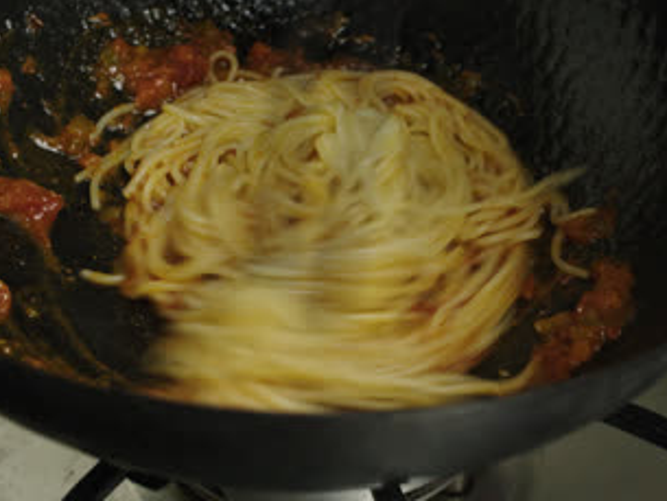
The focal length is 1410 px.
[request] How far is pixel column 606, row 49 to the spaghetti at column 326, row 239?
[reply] Straight line: 10.2 centimeters.
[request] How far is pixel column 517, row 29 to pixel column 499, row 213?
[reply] Straight line: 6.0 centimeters.
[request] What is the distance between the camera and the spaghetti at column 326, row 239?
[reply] Approximately 42.9 centimeters.
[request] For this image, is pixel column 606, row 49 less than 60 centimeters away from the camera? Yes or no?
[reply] Yes
